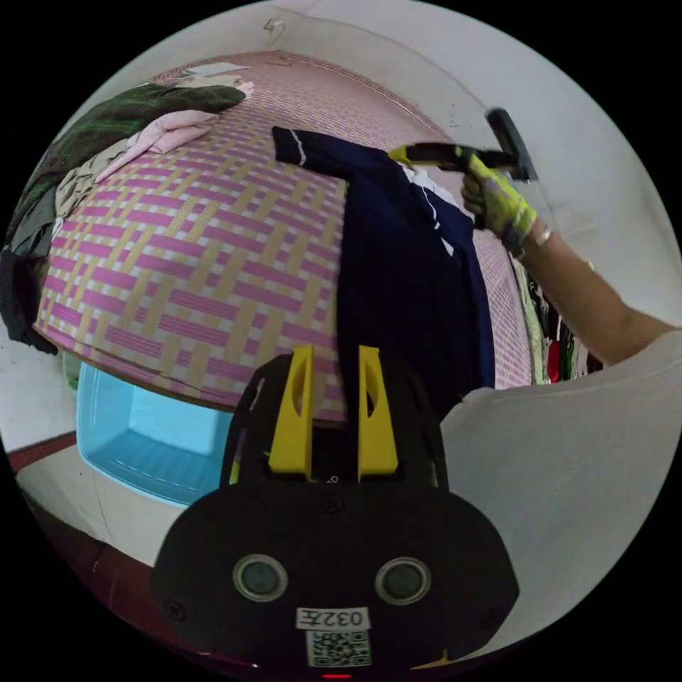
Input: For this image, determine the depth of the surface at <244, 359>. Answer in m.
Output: 0.172 metres
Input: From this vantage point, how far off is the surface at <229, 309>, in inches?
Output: 6.7 inches
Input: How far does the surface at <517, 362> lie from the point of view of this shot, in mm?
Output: 555 millimetres
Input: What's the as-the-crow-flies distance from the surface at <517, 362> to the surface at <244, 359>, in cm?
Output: 81.3 centimetres
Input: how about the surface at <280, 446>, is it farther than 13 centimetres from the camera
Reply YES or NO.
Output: NO
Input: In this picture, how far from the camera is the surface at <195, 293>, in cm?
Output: 15.6 centimetres
